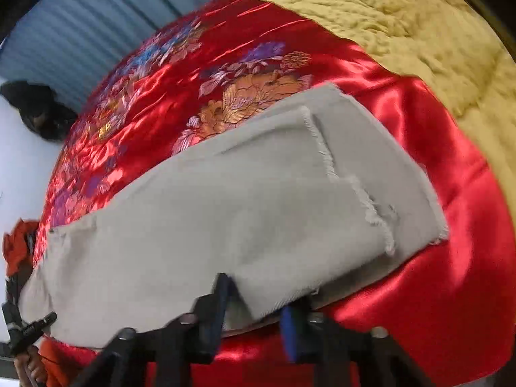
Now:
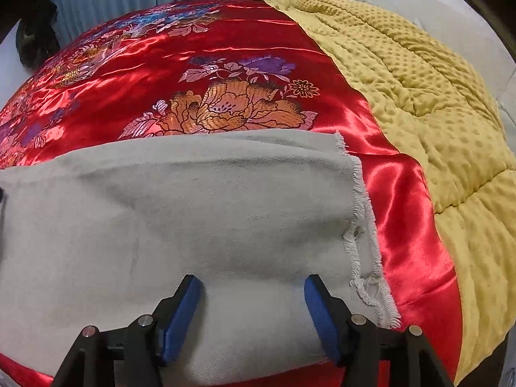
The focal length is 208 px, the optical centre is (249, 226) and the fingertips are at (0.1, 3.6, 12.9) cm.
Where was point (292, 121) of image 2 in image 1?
[293, 88]
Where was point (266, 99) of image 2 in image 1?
[269, 82]
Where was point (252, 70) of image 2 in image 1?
[251, 62]
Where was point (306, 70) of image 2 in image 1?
[295, 42]
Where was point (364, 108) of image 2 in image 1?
[357, 51]
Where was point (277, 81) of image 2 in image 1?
[273, 62]
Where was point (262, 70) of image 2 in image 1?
[259, 59]
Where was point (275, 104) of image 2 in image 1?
[277, 82]
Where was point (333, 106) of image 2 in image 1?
[326, 62]
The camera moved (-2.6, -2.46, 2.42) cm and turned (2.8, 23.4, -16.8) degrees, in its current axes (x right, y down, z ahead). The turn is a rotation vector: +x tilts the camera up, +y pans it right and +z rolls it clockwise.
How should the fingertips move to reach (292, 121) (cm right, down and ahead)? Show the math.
In image 1: (293, 88)
Lens distortion: too large to triangulate
Depth ≈ 15.0 cm
Right of the camera ≈ 3.4 cm
Down from the camera ≈ -8.5 cm
Offset = (right, down, depth) - fingertips = (3.4, -8.5, 15.0) - (0.1, 3.6, 12.9) = (3.3, -12.1, 2.1) cm
Between the fingers? no
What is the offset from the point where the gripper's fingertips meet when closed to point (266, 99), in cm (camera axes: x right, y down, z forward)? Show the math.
In image 1: (269, 82)
Lens distortion: too large to triangulate
Depth ≈ 16.3 cm
Right of the camera ≈ 1.5 cm
Down from the camera ≈ -11.5 cm
Offset = (right, down, depth) - fingertips = (1.5, -11.5, 16.3) - (0.1, 3.6, 12.9) = (1.4, -15.1, 3.4) cm
Between the fingers? no
